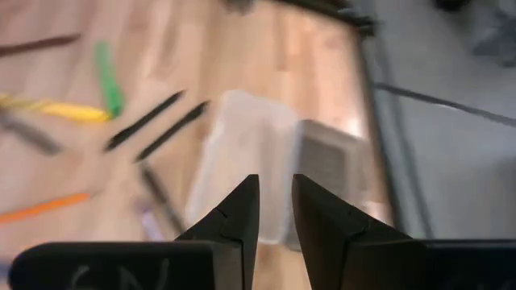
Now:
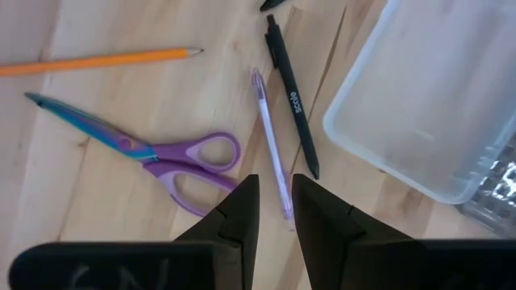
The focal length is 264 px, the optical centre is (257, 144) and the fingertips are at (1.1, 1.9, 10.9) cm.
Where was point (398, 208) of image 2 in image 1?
[259, 262]
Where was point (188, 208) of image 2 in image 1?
out of view
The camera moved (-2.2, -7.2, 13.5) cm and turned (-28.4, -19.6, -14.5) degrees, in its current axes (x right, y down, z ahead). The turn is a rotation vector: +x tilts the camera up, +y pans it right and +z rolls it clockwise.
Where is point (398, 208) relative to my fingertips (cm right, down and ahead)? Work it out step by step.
Match in image 1: (259, 262)
Lens distortion: small
With the camera's turn undone = (259, 262) rotated by (28.4, 19.6, 14.5) degrees = (337, 135)
Disparity in y = 135 - 208 = -73 px
Pixels from centre = 135 - 144 = -9 px
Depth = (focal length × move down - pixels from centre × move ahead) / disparity = (264 × (-7.2) - (-9) × 13.5) / (-73) = (-1900.8 - (-121.5)) / (-73) = -1779.3 / (-73) = 24.4 cm
Right of the camera ≈ 13.2 cm
Down from the camera ≈ 5.9 cm
From the fingertips = (right, down, depth) - fingertips = (13.2, 5.9, 24.4) - (1.1, 1.9, 10.9) = (12.1, 4.0, 13.5) cm
Between the fingers? no
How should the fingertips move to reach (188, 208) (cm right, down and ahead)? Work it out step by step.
Match in image 1: out of view, so can't triangulate
Depth ≈ 22.8 cm
Right of the camera = (x - centre x) × depth / focal length = (188 - 257) × 22.8 / 264 = -6.0 cm
Down from the camera = (y - centre y) × depth / focal length = (208 - 144) × 22.8 / 264 = 5.5 cm
From the fingertips = (right, down, depth) - fingertips = (-6.0, 5.5, 22.8) - (1.1, 1.9, 10.9) = (-7.1, 3.6, 11.9) cm
Between the fingers? no
